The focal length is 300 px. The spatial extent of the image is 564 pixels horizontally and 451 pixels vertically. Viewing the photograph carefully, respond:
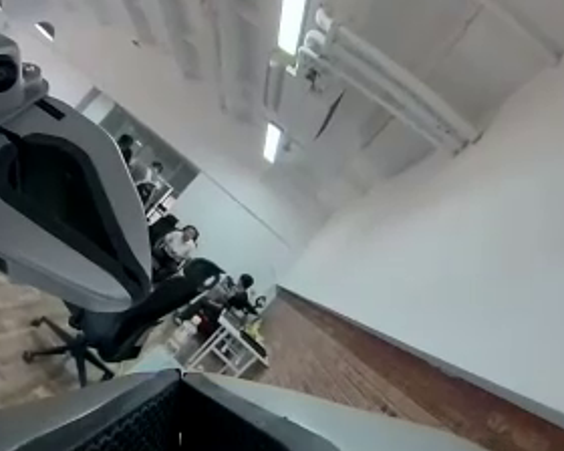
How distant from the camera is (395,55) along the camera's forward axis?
6.903 ft

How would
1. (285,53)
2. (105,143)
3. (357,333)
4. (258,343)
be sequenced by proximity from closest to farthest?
(105,143) → (357,333) → (285,53) → (258,343)

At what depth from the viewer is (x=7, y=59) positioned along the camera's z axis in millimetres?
83

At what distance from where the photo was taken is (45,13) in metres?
3.868

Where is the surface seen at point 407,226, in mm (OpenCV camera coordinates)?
(782, 6, 1955)

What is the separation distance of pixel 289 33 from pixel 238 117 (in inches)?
117.92

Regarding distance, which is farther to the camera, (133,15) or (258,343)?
(133,15)

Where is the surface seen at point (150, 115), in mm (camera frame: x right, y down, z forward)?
(-2113, -1873, 4600)

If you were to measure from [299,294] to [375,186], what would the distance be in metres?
1.548

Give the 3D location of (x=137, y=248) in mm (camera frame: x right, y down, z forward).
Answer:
(-63, 11, 124)

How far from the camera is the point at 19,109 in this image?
4.06 inches

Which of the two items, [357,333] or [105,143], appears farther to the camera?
[357,333]

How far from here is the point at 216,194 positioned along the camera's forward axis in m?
4.843

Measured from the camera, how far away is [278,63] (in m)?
2.483

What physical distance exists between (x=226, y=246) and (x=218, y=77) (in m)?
2.594

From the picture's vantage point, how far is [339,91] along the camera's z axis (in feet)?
8.196

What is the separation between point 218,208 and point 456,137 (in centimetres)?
359.7

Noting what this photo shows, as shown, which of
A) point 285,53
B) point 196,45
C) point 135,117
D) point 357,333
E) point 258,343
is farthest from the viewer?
point 135,117

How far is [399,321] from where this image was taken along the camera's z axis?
48.89 inches

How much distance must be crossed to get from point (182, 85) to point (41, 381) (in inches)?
191.74

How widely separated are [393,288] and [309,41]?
5.421 ft

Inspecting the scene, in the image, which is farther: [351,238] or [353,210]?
[353,210]

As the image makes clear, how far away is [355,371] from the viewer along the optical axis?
1446 mm
